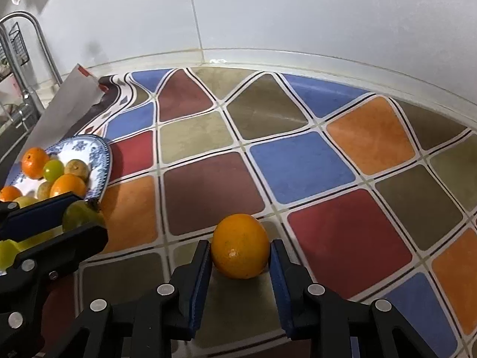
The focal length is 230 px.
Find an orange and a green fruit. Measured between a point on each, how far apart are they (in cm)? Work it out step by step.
Orange: at (239, 246), depth ≈ 10.8 cm
Green fruit: at (78, 215), depth ≈ 10.0 cm
Difference in the image plane ≈ 8.8 cm
Depth difference = 10.8 - 10.0 = 0.8 cm
Straight-line distance = √(difference in the image plane² + depth difference²) = √(8.8² + 0.8²) = 8.8 cm
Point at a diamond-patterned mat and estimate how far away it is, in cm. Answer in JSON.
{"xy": [311, 159], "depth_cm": 18.2}
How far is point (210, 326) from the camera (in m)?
0.107
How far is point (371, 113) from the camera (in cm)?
17.2
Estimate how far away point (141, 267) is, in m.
0.134
